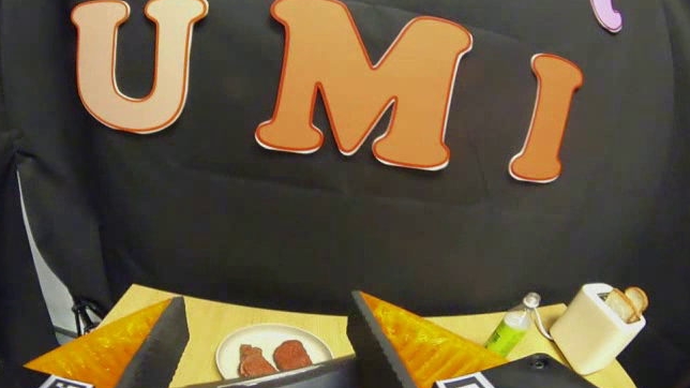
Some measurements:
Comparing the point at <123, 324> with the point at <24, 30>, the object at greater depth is the point at <24, 30>.
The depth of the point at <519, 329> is 500 mm.
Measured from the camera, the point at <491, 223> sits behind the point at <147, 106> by 110 mm.
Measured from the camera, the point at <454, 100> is 585 mm away.
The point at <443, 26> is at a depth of 529 mm.
